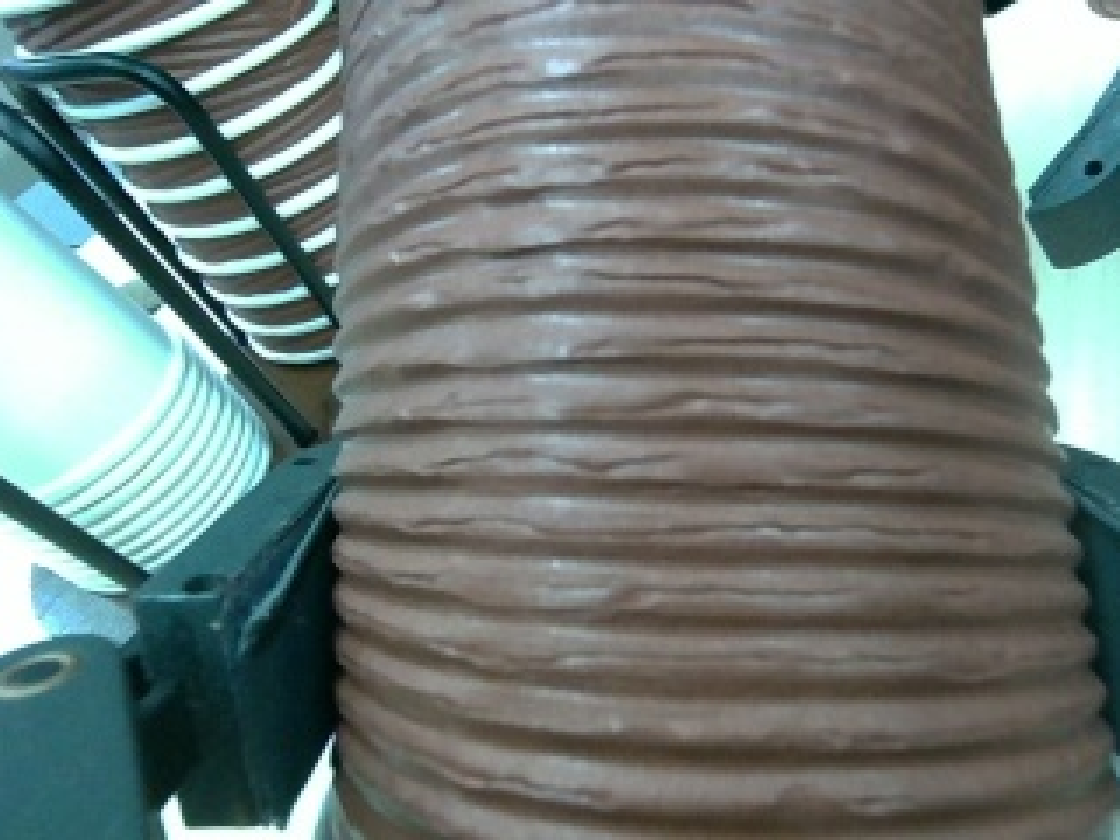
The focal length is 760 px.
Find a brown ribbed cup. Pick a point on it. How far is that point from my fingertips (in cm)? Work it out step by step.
Where the fingertips would meet: pixel (690, 471), depth: about 11.4 cm
Brown ribbed cup: pixel (712, 596), depth: about 5.0 cm
Forward = object depth - fingertip depth = 5.0 - 11.4 = -6.4 cm
Right of the fingertips: about -0.4 cm
Down from the fingertips: about 0.4 cm
Straight-line distance = sqrt(forward^2 + right^2 + down^2) = sqrt((-6.4)^2 + (-0.4)^2 + 0.4^2) = 6.4 cm
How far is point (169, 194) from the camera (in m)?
0.226
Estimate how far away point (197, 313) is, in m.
0.211
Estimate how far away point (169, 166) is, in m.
0.220
